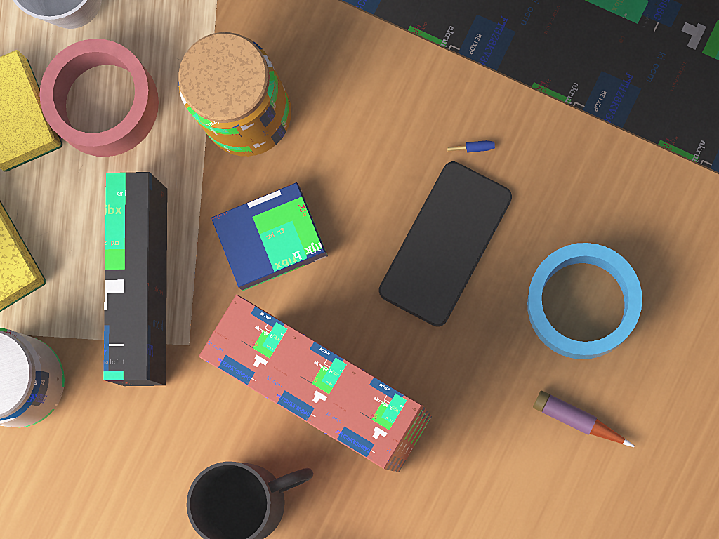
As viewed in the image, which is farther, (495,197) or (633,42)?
(633,42)

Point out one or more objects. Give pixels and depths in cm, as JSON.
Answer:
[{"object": "marker", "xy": [576, 417], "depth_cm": 151.2}, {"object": "phone", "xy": [445, 243], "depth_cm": 155.1}]

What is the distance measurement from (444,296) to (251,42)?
0.293m

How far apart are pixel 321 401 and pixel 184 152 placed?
1.156 ft

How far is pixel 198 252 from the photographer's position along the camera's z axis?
157.6cm

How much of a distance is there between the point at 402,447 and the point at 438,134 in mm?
327

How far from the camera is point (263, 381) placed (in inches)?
53.06

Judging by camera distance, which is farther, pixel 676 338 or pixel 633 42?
pixel 633 42

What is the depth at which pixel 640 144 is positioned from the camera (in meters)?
1.557

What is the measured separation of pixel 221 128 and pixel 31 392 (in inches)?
11.13

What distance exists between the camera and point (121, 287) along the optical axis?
1490 millimetres

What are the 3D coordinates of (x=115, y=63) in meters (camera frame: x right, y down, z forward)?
(-0.228, -0.193, 1.594)

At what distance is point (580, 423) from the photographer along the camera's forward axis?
1.512 meters

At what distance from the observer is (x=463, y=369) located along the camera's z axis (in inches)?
60.75

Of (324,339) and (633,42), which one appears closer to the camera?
(324,339)

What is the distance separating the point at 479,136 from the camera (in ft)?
5.150

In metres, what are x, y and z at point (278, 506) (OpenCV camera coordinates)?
(-0.071, 0.208, 1.496)

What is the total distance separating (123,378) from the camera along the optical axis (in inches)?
58.24
